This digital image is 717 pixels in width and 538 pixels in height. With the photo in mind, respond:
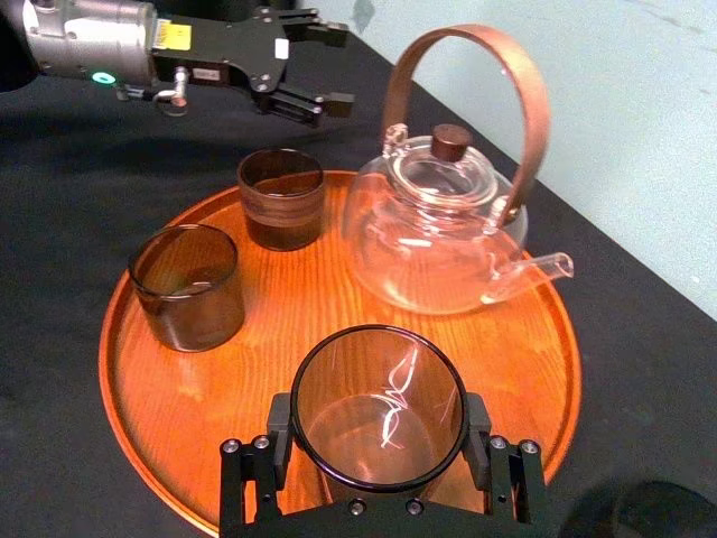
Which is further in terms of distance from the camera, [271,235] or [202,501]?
[271,235]

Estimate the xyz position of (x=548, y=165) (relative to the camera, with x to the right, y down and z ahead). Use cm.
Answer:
(20.6, -12.1, 48.2)

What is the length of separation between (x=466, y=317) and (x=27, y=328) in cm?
31.3

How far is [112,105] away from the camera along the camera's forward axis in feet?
1.714

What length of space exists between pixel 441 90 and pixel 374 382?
1.698ft

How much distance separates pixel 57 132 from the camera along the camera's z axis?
1.551 ft

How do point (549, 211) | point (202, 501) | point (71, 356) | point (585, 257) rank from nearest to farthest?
point (202, 501)
point (71, 356)
point (585, 257)
point (549, 211)

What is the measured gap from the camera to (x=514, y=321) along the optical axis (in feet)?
1.112

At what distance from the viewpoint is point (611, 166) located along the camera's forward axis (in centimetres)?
41.8

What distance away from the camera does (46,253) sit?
0.350m

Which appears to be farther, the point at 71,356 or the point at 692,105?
the point at 692,105

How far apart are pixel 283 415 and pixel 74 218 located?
326 mm

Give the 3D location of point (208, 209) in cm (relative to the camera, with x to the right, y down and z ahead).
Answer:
(-13.5, -5.9, 39.1)

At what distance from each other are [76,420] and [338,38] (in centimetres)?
35.0

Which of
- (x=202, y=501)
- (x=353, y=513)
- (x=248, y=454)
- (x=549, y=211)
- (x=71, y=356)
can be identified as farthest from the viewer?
(x=549, y=211)

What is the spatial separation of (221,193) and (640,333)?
37.0 centimetres

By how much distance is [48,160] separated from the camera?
43.6 cm

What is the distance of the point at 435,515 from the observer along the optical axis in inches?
4.75

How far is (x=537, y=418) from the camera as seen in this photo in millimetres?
283

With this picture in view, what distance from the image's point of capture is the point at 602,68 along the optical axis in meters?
0.399

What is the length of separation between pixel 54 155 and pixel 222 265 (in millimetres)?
274

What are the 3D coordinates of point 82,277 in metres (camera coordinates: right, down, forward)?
(-0.214, 0.001, 0.337)

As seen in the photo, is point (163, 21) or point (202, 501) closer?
point (202, 501)
